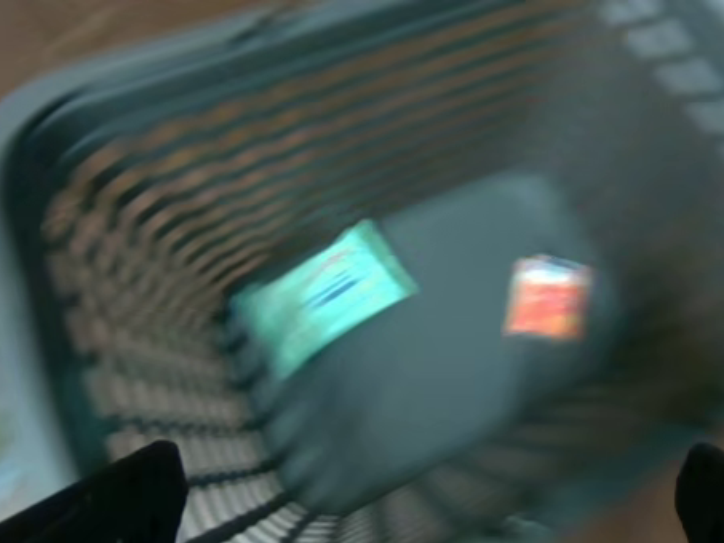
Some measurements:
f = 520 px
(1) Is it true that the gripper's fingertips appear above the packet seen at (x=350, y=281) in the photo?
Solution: no
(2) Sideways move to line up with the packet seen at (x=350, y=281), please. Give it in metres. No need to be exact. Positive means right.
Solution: -0.07
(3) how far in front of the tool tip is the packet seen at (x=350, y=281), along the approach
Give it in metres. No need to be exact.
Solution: 0.36
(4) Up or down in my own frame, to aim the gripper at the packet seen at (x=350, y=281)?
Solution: down
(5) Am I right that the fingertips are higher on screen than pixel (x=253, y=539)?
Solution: yes
